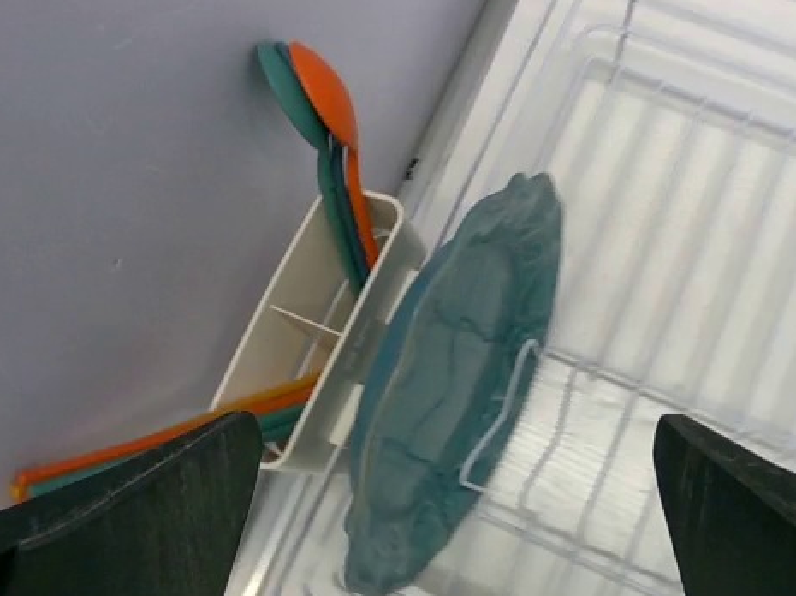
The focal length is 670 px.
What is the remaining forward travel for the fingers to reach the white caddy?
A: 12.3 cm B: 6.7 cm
A: 12.3 cm
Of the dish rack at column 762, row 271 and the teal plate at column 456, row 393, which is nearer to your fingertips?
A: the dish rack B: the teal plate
B: the teal plate
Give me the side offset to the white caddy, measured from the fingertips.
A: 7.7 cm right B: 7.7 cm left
B: 7.7 cm left
